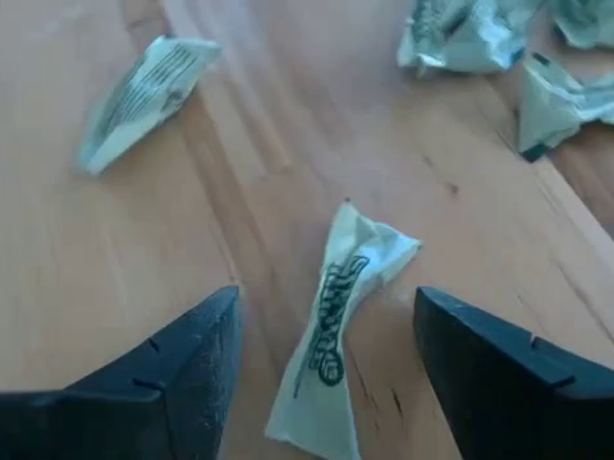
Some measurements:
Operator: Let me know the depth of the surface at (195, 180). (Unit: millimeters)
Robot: 133
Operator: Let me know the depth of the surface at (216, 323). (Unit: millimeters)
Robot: 83
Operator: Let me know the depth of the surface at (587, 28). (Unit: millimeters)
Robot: 131
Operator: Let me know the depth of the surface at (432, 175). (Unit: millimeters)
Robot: 126
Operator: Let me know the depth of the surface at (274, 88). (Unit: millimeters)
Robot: 142
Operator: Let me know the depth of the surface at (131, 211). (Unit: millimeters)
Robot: 132
